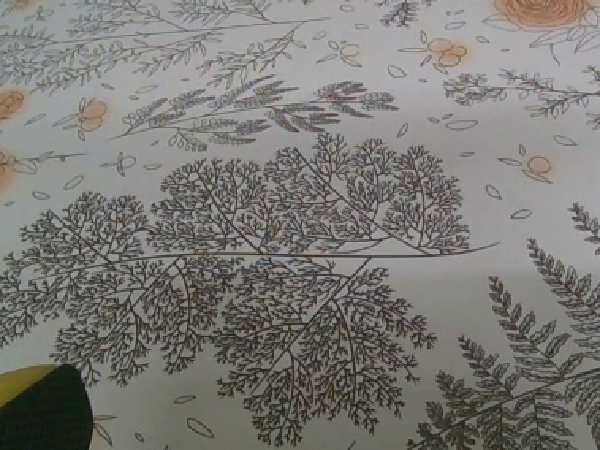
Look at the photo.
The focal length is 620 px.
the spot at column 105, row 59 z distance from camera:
278 mm
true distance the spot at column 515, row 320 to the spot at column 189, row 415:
93 mm
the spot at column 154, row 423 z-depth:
177 mm
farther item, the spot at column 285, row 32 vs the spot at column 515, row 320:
the spot at column 285, row 32
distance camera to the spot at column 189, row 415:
176 mm
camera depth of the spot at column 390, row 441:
161 mm
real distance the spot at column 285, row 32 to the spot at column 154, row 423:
167 mm
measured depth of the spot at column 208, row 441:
171 mm
